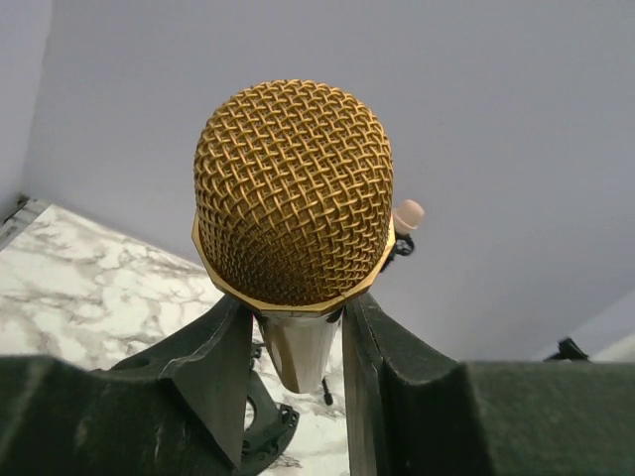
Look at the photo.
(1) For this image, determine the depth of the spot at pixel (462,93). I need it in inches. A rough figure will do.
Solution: About 24 inches
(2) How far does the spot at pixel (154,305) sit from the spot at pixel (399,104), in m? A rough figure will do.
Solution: About 0.54 meters
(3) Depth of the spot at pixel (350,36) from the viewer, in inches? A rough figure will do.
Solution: About 22 inches
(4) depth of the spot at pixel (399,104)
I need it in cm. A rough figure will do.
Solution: About 61 centimeters
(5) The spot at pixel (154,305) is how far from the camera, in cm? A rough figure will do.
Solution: About 68 centimeters
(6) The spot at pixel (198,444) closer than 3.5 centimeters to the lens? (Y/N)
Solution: N
